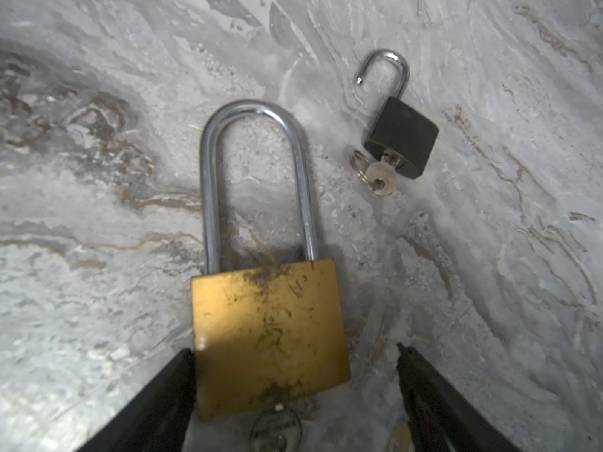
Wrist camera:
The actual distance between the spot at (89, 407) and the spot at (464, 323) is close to 16.5 cm.
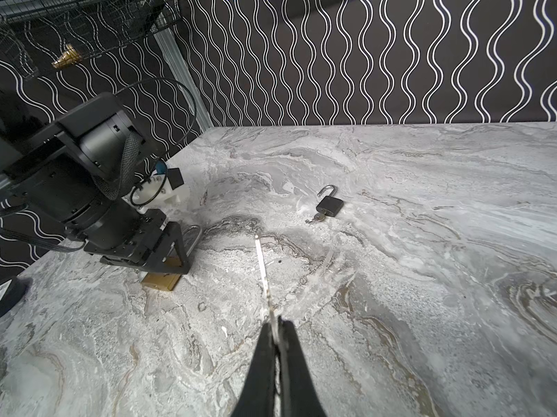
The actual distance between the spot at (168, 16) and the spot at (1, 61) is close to 37.4 cm.
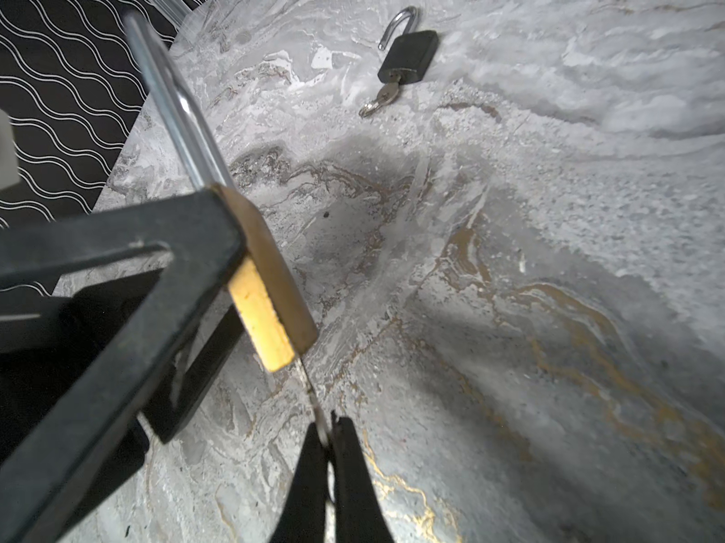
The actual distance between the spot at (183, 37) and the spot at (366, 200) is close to 58.9 cm.
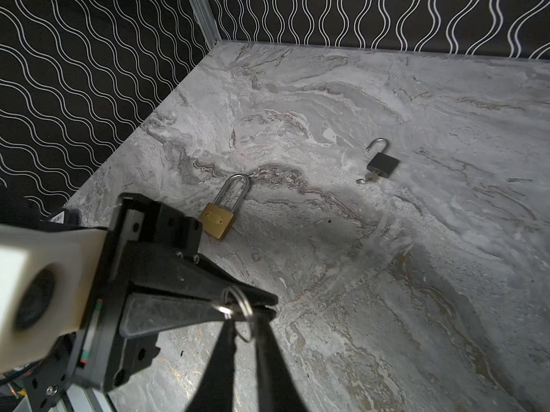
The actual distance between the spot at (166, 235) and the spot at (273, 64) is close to 52.6 cm.
